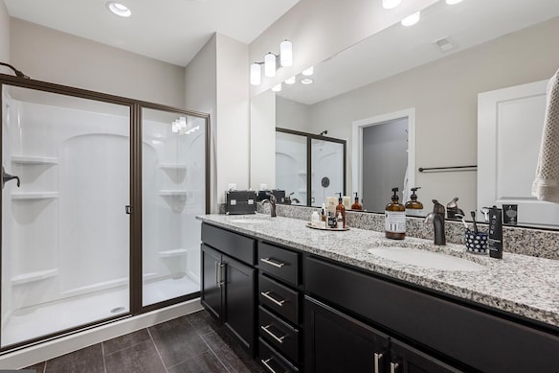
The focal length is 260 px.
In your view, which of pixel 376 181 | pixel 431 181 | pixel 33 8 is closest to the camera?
pixel 431 181

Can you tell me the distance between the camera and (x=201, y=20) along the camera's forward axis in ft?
7.10

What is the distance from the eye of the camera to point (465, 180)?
1.15m

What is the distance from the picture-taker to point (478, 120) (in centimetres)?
111

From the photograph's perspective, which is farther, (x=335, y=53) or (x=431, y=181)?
(x=335, y=53)

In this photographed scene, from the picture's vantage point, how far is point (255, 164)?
250 cm

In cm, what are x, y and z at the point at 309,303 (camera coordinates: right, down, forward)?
(13, 49, 107)

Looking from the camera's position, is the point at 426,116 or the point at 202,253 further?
the point at 202,253

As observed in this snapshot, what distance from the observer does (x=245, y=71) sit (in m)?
2.53

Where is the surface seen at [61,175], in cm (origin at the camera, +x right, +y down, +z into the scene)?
(-195, -9, 226)

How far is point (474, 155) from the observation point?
1.12 m

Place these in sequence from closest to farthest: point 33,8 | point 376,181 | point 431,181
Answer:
point 431,181
point 376,181
point 33,8

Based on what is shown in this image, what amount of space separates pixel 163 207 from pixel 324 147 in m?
1.66

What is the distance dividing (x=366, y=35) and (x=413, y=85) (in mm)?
463

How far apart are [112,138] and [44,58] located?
827mm

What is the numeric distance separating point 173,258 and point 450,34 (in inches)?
105

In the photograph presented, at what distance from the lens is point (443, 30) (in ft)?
3.99

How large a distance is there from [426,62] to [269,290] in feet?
4.50

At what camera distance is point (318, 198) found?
1911 millimetres

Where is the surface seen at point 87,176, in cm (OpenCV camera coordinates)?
(-181, -9, 239)

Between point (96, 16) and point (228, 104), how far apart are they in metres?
1.24

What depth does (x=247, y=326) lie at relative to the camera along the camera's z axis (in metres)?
1.45

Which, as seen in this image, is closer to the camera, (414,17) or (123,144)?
(414,17)
